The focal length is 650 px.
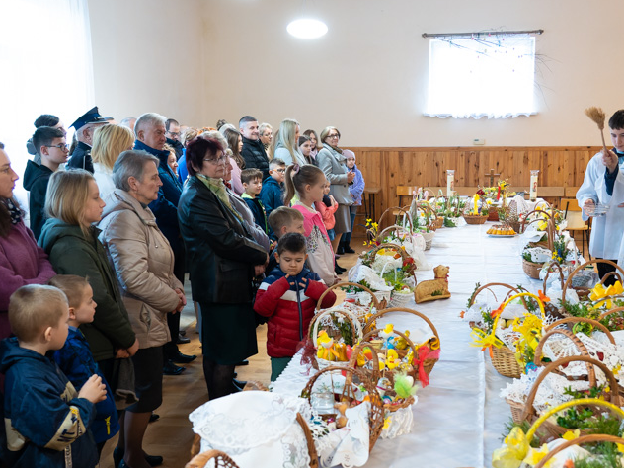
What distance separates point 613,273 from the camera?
9.55 feet

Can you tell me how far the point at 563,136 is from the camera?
378 inches

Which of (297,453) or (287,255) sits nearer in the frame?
(297,453)

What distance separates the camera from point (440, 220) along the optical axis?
565 centimetres

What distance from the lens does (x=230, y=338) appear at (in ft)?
10.4

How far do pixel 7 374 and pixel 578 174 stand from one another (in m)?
9.22

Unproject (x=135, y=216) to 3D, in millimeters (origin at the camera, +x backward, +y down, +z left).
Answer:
(-2817, -73, 754)

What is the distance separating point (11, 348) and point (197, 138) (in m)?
1.42

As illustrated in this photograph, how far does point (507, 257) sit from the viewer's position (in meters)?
4.35

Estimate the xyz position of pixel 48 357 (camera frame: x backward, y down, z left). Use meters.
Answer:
(-2.08, 0.39, 0.83)

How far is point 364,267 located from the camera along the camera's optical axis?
123 inches

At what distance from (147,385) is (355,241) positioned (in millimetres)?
7305

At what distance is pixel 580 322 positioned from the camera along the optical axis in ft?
7.61

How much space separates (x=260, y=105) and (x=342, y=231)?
336 cm

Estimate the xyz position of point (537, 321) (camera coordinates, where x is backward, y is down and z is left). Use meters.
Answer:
(-2.23, 0.30, -0.78)

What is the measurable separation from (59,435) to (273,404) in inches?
29.1

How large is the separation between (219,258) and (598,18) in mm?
8210

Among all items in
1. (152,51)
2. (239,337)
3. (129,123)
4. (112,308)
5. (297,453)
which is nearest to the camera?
(297,453)

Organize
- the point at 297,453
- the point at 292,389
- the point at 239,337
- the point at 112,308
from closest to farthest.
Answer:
the point at 297,453 < the point at 292,389 < the point at 112,308 < the point at 239,337

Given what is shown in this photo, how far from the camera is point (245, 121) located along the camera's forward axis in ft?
20.2

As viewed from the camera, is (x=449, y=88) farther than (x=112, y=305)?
Yes

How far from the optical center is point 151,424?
3587 millimetres

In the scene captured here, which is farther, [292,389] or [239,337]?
[239,337]
